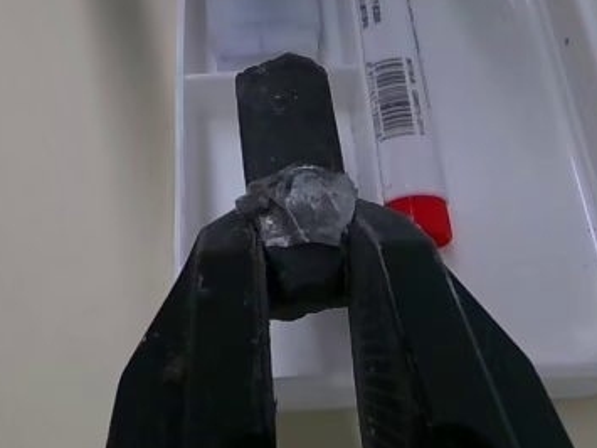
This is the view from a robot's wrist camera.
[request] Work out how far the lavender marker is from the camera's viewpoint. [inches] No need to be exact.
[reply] No lavender marker in this image.
[request] Where in the image do you see the red marker, and how far from the camera (in inches)?
[reply] (x=385, y=64), 6 inches
